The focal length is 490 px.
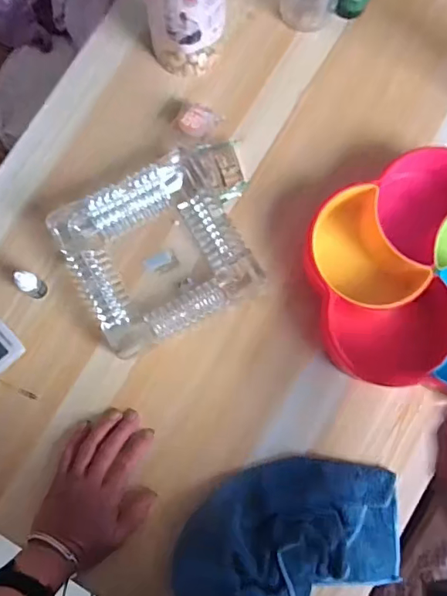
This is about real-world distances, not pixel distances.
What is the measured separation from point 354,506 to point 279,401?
0.134 metres

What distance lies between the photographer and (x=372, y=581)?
0.495 metres

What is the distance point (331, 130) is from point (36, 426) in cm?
48.5

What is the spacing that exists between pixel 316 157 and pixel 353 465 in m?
0.357

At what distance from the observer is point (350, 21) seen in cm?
64.9

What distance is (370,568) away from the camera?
49.5 centimetres

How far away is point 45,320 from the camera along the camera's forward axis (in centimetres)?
54.2

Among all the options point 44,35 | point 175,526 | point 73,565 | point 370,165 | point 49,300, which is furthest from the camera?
point 44,35

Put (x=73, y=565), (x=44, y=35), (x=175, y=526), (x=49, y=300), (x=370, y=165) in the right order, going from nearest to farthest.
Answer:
(x=73, y=565), (x=175, y=526), (x=49, y=300), (x=370, y=165), (x=44, y=35)

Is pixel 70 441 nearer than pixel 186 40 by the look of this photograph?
Yes

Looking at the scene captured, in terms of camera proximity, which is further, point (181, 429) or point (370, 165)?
point (370, 165)

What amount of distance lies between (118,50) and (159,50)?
0.174 ft

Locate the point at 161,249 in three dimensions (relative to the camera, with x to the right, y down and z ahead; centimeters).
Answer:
(-7.1, -5.2, 56.5)

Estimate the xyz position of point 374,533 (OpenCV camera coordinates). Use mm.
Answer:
(160, 253, 501)

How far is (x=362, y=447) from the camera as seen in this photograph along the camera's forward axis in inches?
20.90

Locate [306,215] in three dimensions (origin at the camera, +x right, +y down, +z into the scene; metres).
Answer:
(0.093, -0.091, 0.578)

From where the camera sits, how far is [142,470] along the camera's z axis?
19.84 inches

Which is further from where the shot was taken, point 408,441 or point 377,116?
point 377,116

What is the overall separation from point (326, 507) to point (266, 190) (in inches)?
14.07

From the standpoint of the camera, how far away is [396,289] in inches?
21.62

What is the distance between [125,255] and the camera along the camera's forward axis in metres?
0.562

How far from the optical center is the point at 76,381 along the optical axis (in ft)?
1.725

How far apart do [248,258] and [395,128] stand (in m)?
0.250
